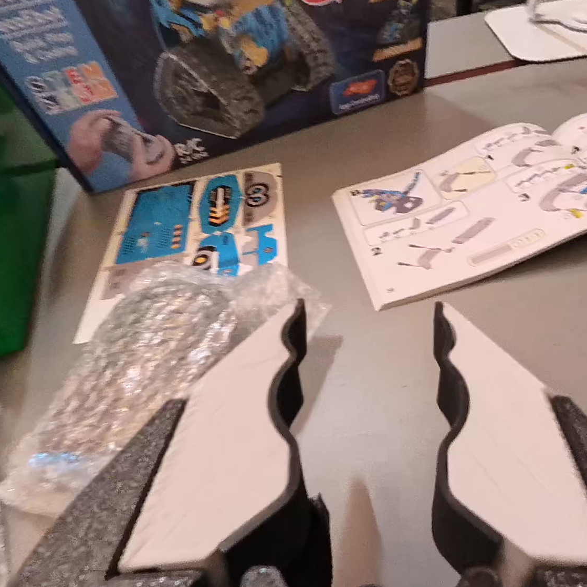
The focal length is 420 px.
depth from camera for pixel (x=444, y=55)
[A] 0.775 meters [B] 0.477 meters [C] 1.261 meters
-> [B]
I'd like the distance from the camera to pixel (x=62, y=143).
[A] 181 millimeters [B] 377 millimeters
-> [B]
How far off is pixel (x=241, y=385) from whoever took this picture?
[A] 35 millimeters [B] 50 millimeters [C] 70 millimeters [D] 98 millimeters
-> [D]
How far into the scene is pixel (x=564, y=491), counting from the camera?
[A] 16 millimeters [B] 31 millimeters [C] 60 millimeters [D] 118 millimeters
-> [C]
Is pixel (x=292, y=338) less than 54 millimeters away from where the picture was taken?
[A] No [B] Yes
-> [A]
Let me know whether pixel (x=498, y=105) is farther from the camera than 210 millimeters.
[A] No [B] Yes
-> [B]
